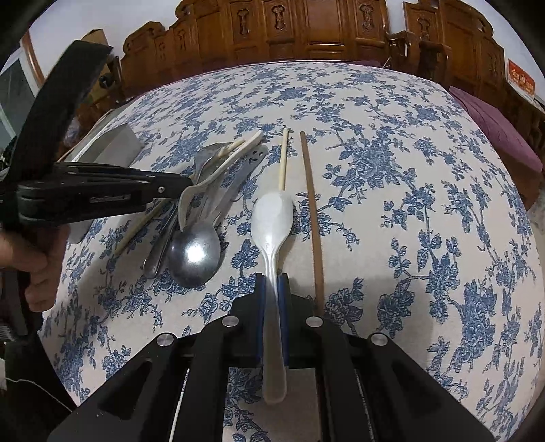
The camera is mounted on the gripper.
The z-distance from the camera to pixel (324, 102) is 265 mm.
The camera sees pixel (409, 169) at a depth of 169 mm.
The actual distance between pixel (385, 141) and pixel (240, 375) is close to 257 mm.
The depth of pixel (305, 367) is 67 mm.
